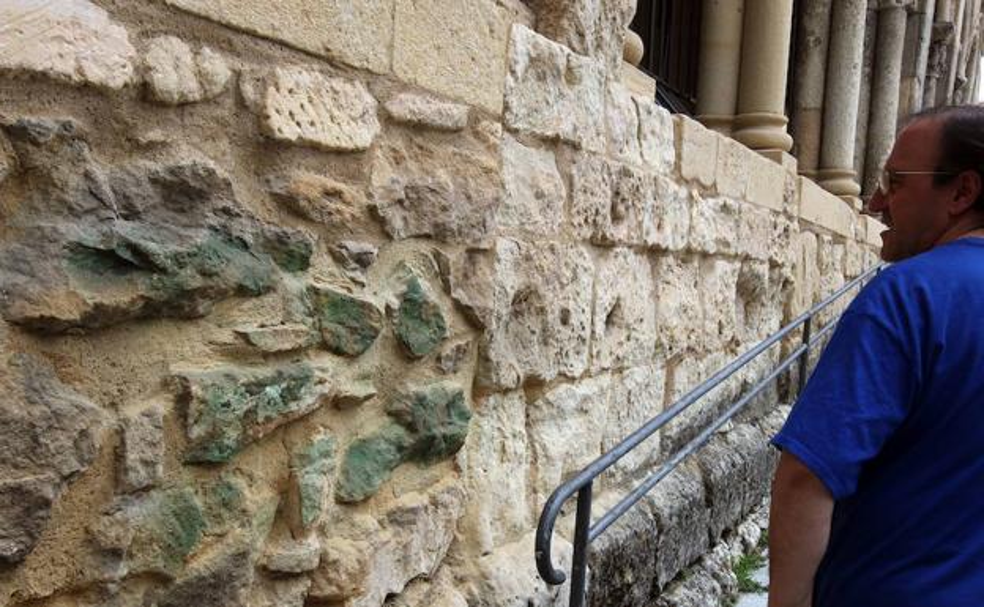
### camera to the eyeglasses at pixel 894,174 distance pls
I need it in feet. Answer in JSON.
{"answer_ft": 8.0}

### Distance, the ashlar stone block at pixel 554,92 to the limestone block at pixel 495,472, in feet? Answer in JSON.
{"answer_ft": 3.1}

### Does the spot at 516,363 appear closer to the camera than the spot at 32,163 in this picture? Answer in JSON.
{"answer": false}

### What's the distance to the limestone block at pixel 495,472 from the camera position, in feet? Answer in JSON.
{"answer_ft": 10.4}

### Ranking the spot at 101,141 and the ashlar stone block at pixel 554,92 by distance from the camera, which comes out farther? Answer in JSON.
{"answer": "ashlar stone block at pixel 554,92"}

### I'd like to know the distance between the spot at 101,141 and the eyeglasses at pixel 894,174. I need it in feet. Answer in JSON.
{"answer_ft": 4.7}

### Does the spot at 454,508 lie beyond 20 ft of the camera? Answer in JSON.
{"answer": false}

